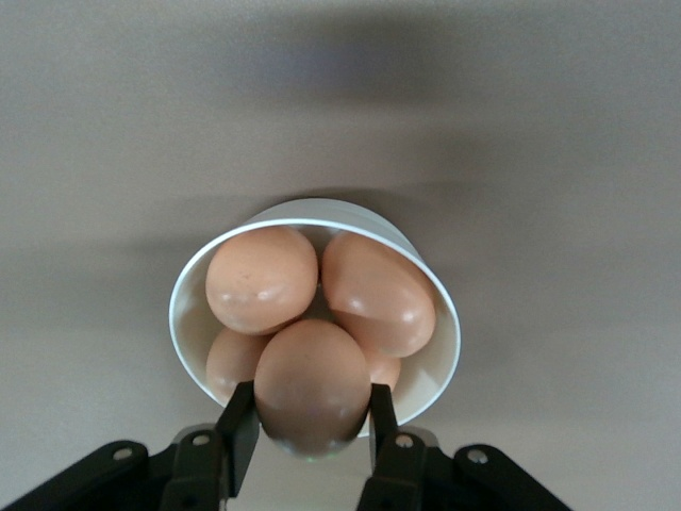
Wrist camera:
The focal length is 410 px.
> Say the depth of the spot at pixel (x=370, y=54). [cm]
The camera sees the spot at pixel (x=370, y=54) at a depth of 15.2 centimeters.
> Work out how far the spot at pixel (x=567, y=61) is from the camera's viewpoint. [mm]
Measured from the camera, the spot at pixel (x=567, y=61) is 149 millimeters away.
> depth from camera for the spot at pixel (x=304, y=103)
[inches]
From the lens, the spot at pixel (x=304, y=103) is about 6.4 inches away.
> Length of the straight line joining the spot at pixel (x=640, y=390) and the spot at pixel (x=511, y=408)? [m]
The spot at pixel (x=511, y=408) lies at a distance from the spot at pixel (x=640, y=390) of about 0.071 meters.
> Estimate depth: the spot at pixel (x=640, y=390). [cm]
The z-distance from the camera to the spot at pixel (x=640, y=390) is 23.2 centimeters.
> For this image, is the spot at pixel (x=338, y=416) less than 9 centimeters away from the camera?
no
